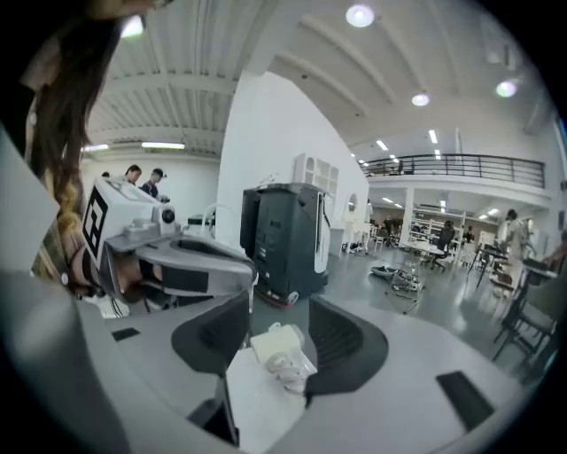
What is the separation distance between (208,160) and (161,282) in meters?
4.176

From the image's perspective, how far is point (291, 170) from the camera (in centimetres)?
215.3

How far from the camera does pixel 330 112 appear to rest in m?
4.081

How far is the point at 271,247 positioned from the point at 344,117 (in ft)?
20.023

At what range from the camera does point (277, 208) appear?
107.2 cm

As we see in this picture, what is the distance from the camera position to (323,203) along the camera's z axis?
1136 mm

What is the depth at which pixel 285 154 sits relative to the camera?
6.617 feet

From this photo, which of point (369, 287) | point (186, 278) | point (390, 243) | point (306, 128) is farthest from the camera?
point (390, 243)

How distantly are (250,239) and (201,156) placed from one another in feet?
10.689

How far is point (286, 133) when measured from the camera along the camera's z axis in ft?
6.345

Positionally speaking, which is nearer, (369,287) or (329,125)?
(369,287)

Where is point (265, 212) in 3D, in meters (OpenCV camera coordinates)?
(-0.140, -0.144, 1.178)

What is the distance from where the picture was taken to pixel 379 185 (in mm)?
4191

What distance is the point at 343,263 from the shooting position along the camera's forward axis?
2.158m

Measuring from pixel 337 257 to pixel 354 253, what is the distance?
69.2cm

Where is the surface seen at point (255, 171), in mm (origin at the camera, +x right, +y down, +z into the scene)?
(-365, -817, 1809)

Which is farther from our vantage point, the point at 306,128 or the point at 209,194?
the point at 209,194
